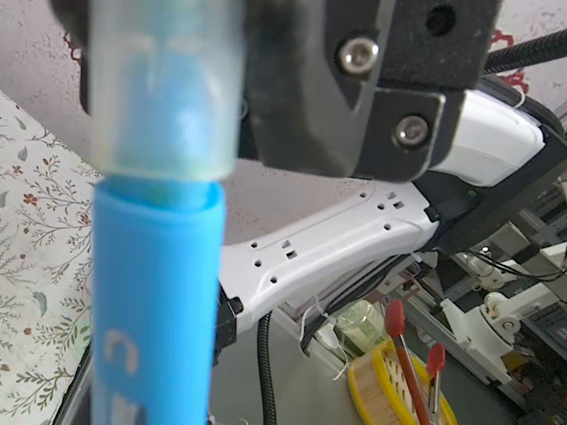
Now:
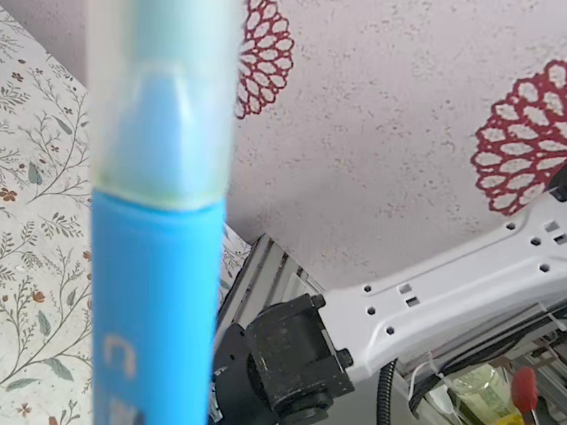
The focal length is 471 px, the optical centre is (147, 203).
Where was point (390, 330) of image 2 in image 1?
[273, 279]
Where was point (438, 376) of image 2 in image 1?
[324, 316]
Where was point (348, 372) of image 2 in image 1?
[238, 318]
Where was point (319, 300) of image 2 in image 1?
hidden
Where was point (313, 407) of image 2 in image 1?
hidden
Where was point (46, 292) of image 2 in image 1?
out of view
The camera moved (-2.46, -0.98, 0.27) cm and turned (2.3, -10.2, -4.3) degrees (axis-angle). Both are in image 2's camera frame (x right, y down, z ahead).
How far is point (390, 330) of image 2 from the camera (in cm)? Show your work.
In image 1: (273, 279)
Lens distortion: small, but non-square pixels can throw off triangulation
Estimated depth ≈ 36.5 cm
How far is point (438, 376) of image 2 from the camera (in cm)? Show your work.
In image 1: (324, 316)
Lens distortion: small, but non-square pixels can throw off triangulation
Estimated depth ≈ 66.6 cm
